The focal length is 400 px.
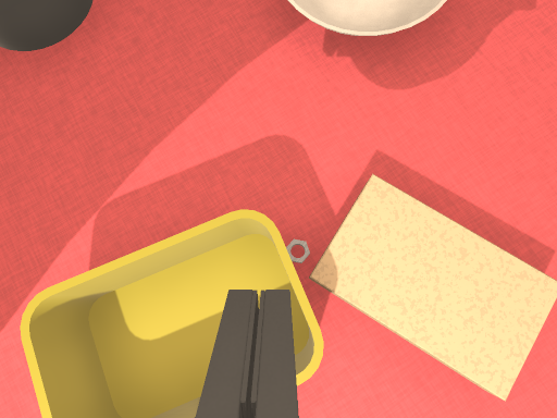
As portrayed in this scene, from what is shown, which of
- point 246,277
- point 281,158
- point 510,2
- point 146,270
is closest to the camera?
point 146,270

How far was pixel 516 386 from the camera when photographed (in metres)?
0.28

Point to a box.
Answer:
[437, 285]

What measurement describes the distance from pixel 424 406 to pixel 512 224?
0.15 m

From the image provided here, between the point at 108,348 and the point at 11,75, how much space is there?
0.802 ft

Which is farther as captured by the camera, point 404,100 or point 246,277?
point 404,100

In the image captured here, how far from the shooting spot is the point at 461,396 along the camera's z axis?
27.9cm

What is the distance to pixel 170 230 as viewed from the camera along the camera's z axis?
30.9 cm

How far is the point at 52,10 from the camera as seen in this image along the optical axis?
31.8cm

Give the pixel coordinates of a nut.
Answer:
(301, 244)

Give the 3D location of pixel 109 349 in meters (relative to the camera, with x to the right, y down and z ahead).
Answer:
(-0.123, 0.102, 0.290)

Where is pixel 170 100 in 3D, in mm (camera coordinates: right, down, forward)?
(-90, -90, 331)

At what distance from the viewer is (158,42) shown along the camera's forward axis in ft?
1.12

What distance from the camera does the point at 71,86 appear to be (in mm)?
337

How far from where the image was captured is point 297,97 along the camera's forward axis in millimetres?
328

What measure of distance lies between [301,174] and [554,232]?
0.19m

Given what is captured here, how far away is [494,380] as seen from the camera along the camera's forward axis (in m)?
0.26

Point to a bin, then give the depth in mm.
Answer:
[157,321], 293 mm

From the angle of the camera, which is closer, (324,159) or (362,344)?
(362,344)

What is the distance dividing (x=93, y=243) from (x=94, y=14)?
20.2 centimetres
